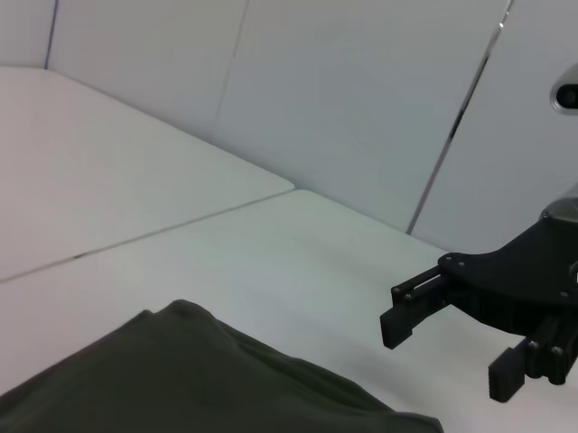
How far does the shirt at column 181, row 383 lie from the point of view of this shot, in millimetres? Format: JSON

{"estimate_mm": 355}

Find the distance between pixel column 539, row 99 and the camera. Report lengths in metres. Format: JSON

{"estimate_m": 0.722}

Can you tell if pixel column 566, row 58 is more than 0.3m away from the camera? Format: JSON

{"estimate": true}

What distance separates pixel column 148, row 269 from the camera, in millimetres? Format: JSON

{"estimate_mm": 495}

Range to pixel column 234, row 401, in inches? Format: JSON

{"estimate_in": 14.0}

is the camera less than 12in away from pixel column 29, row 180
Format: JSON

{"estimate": false}

